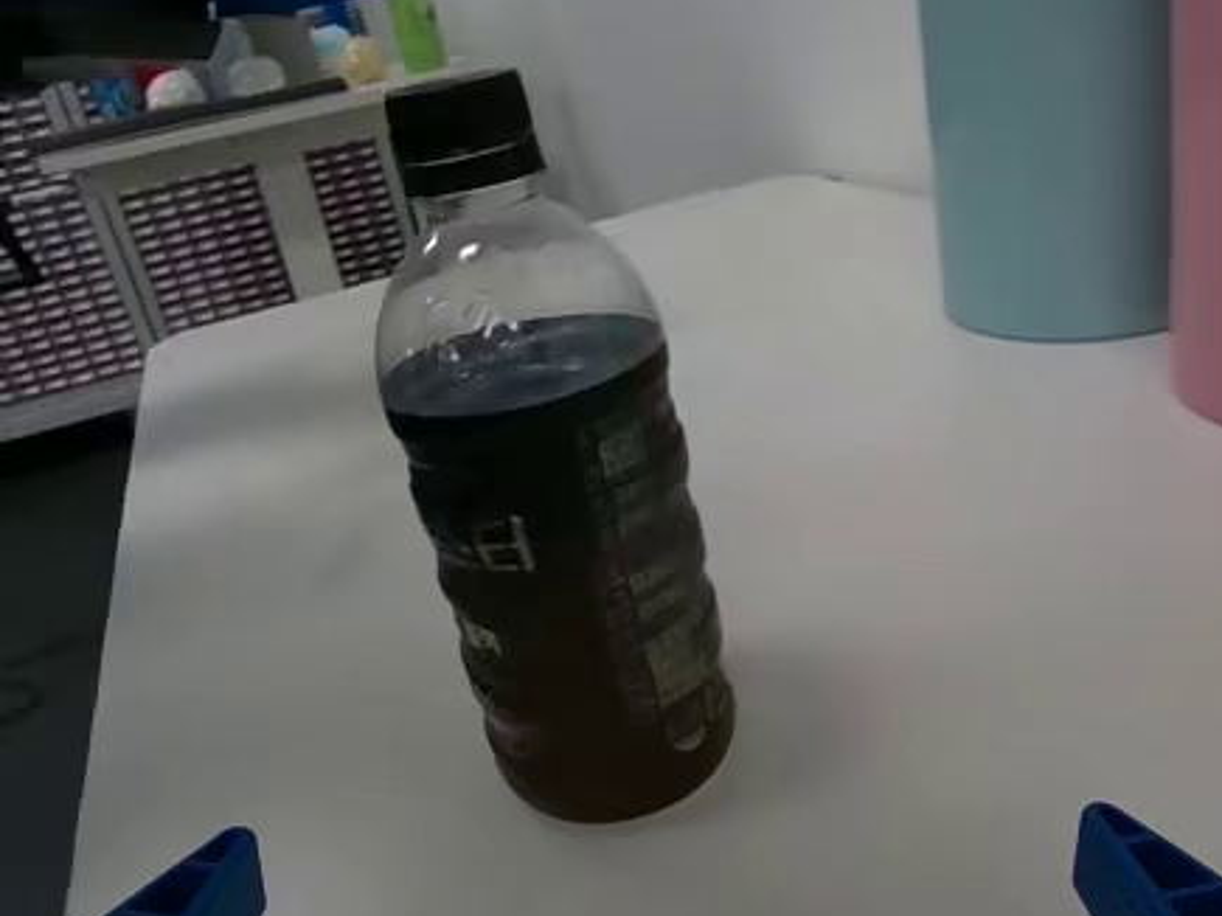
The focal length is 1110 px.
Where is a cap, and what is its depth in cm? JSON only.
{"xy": [442, 139], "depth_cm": 22.5}
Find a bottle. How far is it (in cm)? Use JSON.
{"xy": [535, 420], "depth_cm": 23.4}
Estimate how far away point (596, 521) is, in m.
0.25
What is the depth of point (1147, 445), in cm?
42.7
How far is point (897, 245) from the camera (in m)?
0.75
